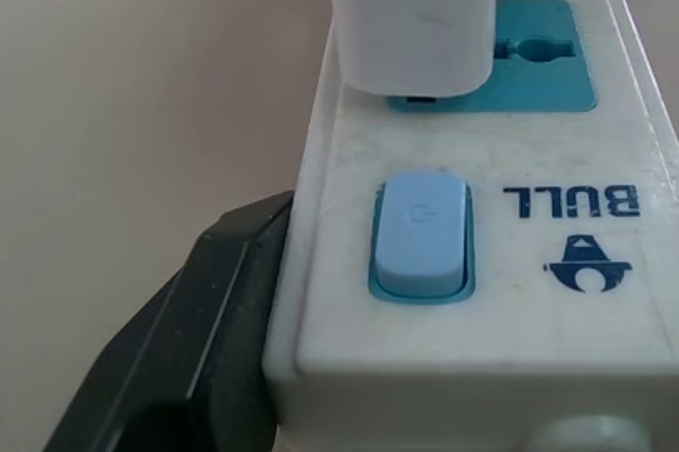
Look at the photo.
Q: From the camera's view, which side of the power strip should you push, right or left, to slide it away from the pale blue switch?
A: left
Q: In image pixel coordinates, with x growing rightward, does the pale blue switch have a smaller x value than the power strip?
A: yes
